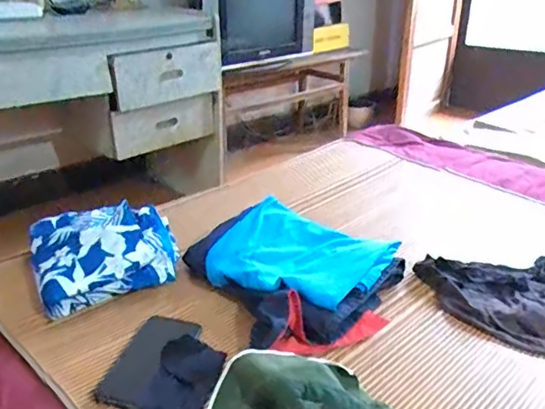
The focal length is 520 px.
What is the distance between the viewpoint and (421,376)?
655mm

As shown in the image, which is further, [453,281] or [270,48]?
[270,48]

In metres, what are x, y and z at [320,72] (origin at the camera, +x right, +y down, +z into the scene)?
(0.220, -0.605, 2.365)

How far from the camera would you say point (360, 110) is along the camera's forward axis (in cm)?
271.8

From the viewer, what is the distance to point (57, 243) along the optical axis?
2.626ft

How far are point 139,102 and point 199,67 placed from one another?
232mm

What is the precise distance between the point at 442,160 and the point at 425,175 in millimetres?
159

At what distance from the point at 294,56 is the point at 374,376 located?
166.4 centimetres

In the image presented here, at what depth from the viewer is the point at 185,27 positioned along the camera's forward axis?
1.544 metres

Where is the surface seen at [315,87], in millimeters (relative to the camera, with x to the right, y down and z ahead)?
(207, -565, 2496)

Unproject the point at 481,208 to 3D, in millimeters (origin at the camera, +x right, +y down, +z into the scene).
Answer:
(432, 9, 1070)

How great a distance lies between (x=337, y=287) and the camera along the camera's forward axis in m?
0.712

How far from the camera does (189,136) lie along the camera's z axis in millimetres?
1792

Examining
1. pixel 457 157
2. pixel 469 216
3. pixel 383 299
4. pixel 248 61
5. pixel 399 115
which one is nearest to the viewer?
pixel 383 299

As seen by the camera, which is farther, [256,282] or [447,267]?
[447,267]

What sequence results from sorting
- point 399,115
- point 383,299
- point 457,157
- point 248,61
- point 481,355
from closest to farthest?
point 481,355 → point 383,299 → point 457,157 → point 248,61 → point 399,115

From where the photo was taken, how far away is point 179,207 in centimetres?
105.1

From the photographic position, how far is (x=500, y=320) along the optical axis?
73.8cm

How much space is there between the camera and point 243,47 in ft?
6.229

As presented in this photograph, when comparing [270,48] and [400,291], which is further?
[270,48]

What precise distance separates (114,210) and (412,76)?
2102 millimetres

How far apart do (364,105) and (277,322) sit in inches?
88.00

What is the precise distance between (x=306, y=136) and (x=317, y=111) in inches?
5.97
